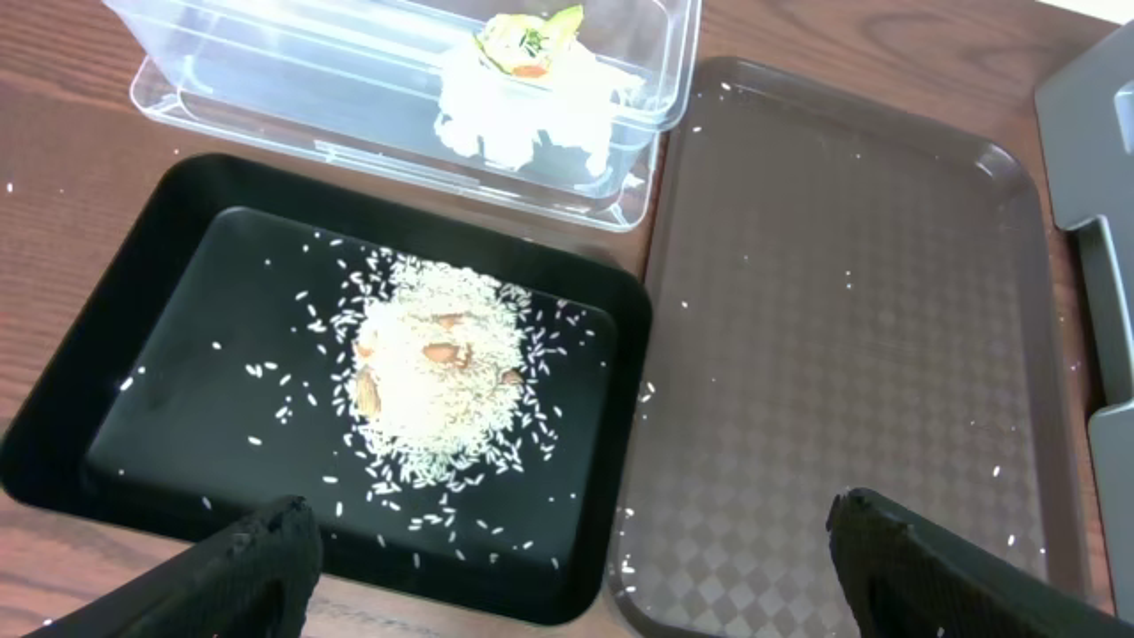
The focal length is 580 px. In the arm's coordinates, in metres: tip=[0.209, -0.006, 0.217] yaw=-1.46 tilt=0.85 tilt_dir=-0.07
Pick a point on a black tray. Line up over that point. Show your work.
Black tray: pixel (119, 458)
Spot straight below the gripper: (482, 539)
Error right in the picture ~ -0.180 m
Error up in the picture ~ 0.036 m
Picture right, in the arm's axes = (cos(yaw), sin(yaw)) = (cos(-1.46), sin(-1.46)) = (0.111, -0.994)
Picture up, in the arm's axes = (-sin(yaw), cos(yaw)) = (0.994, 0.111)
Move = error right * picture right + error up * picture up = -0.180 * (0.111, -0.994) + 0.036 * (0.994, 0.111) = (0.016, 0.183) m
New position = tip + move = (0.209, -0.006) + (0.016, 0.183) = (0.225, 0.177) m
Length of the move = sqrt(0.016**2 + 0.183**2) = 0.184 m
Lined up before the move (within 0.02 m)? 0.184 >= 0.02, so no
